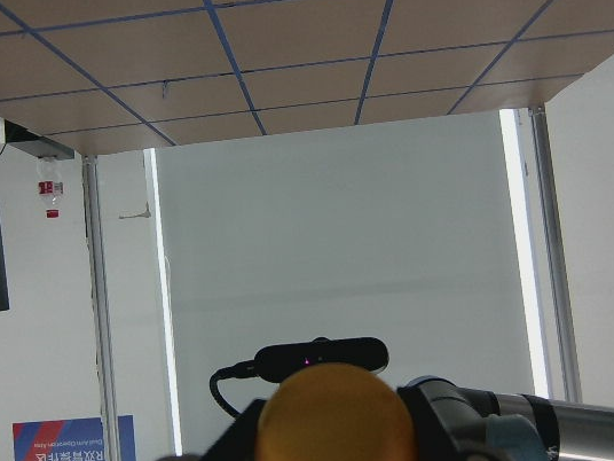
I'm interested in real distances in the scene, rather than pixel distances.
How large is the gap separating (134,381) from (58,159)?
1493 millimetres

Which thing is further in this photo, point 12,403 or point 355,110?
point 12,403

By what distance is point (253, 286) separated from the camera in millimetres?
2583

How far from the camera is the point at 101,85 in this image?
90.7 cm

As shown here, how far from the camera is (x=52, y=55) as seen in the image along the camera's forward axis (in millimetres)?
767

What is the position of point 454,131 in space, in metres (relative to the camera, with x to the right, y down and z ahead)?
(0.711, -0.479, 2.569)

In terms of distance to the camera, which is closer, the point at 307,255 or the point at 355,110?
the point at 355,110

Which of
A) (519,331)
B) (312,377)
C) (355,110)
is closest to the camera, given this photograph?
(312,377)

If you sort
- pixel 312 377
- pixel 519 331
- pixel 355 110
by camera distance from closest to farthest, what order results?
pixel 312 377 < pixel 355 110 < pixel 519 331

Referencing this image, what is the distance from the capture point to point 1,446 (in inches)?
100.97

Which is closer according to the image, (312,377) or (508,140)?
(312,377)

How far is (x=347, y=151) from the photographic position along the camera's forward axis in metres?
2.585

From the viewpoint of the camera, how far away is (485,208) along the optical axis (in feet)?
8.370

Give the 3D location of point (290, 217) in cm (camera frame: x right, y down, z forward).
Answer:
(-8.1, -6.4, 258.7)

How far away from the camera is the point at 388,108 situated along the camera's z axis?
127.8 centimetres

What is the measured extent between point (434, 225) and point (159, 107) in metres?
1.761

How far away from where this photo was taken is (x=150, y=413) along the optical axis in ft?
8.441

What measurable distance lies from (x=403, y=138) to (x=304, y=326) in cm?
103.0

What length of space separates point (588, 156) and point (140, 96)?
7.668ft

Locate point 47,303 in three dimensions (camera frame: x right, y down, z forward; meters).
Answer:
(-1.278, 0.359, 2.590)

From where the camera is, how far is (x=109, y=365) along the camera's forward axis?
1.337 m

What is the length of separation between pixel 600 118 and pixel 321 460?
293.0 cm

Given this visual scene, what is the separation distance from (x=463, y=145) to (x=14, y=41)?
7.190 ft
